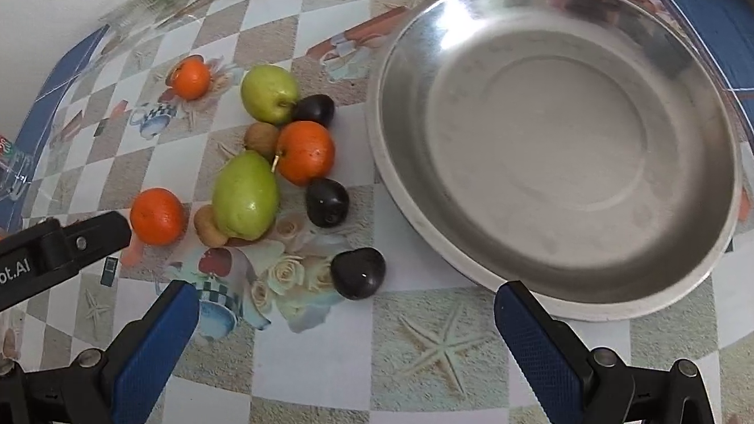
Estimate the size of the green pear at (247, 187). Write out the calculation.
Real size ≈ 5.0 cm
Opposite edges: (238, 237), (255, 151)
Size in the image = √((255 − 238)² + (237 − 151)²) = 88 px
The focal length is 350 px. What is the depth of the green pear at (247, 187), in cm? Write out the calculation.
Distance from the camera = focal length × real size ÷ size in the image = 350 × 5.0 ÷ 88 = 19.9 cm
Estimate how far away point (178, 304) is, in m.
0.092
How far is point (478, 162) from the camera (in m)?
0.183
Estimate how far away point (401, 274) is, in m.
0.170
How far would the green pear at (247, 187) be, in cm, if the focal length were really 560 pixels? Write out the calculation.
Distance from the camera = focal length × real size ÷ size in the image = 560 × 5.0 ÷ 88 = 31.8 cm
